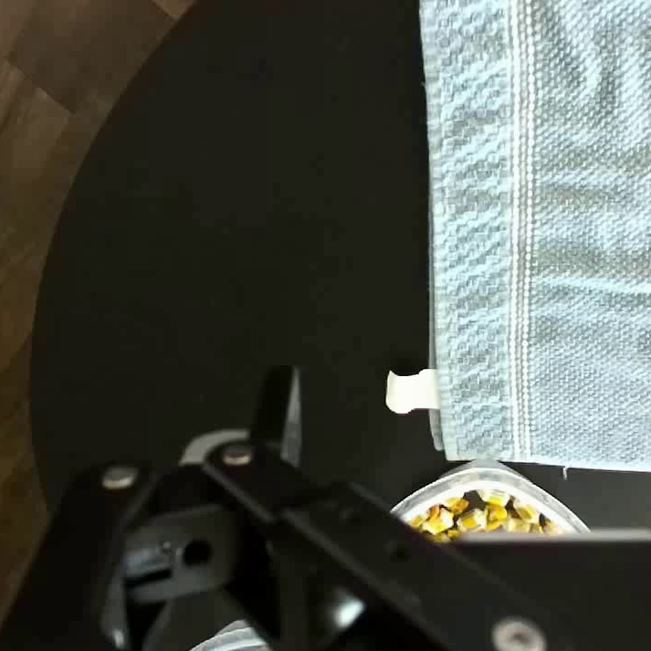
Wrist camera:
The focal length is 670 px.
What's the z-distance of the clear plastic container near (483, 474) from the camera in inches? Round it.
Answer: About 19 inches.
